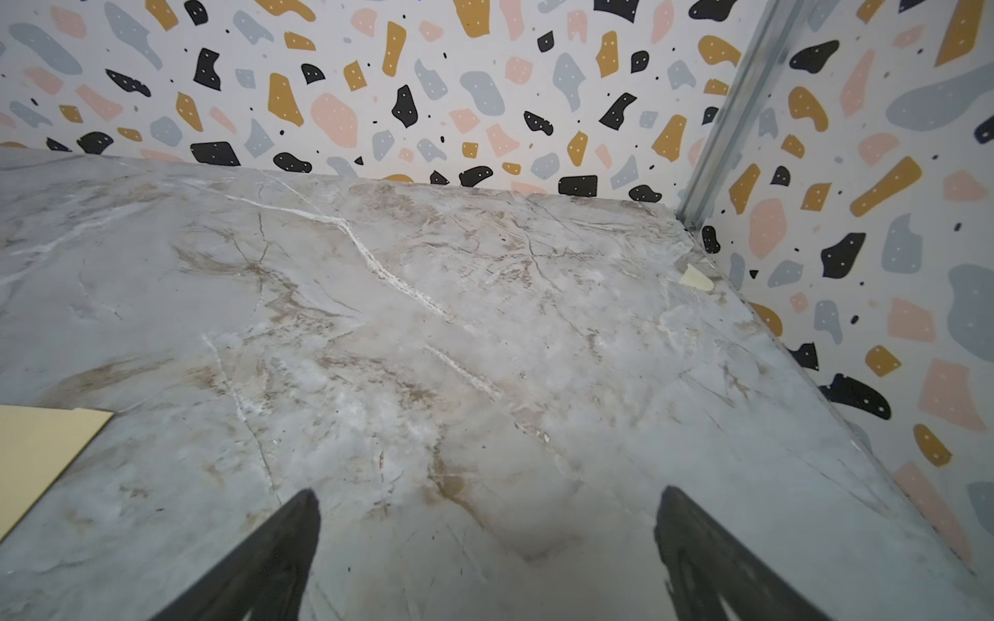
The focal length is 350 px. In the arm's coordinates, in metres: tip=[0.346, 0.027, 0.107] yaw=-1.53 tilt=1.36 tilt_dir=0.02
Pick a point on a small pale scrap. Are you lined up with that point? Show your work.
Small pale scrap: pixel (697, 280)
Going straight down, the gripper lands at: (467, 608)
Gap right in the image ~ 0.226 m
Gap up in the image ~ 0.249 m
Image right, in the arm's axes = (cos(yaw), sin(yaw)) = (cos(-1.53), sin(-1.53)) = (0.041, -0.999)
Image up, in the arm's axes = (-sin(yaw), cos(yaw)) = (0.999, 0.041)
Move = gap right * image right + gap up * image up = 0.226 * (0.041, -0.999) + 0.249 * (0.999, 0.041) = (0.258, -0.216) m
Goal = tip + move = (0.346, 0.027) + (0.258, -0.216) = (0.604, -0.189) m
Length of the move = sqrt(0.258**2 + (-0.216)**2) = 0.336 m
Lined up (within 0.02 m)? 0.336 >= 0.02, so no
